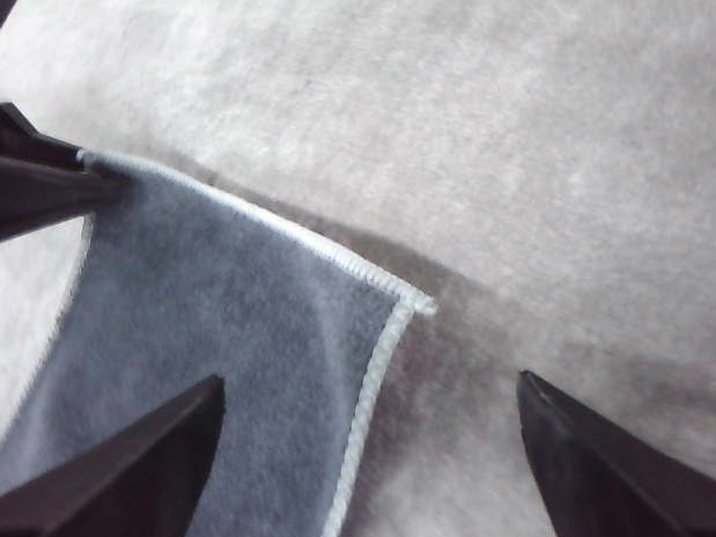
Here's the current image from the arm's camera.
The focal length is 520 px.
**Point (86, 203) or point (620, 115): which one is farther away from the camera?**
point (86, 203)

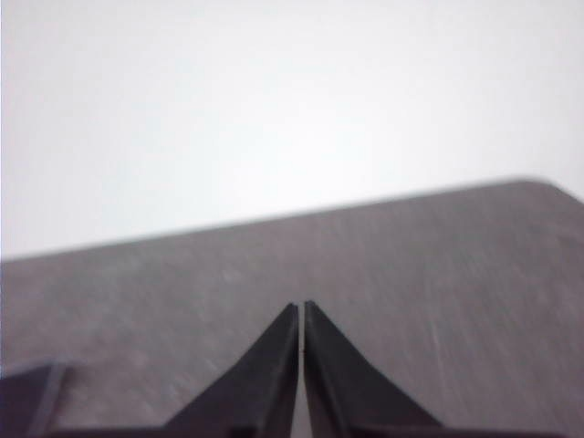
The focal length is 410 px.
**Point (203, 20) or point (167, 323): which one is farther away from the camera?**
point (203, 20)

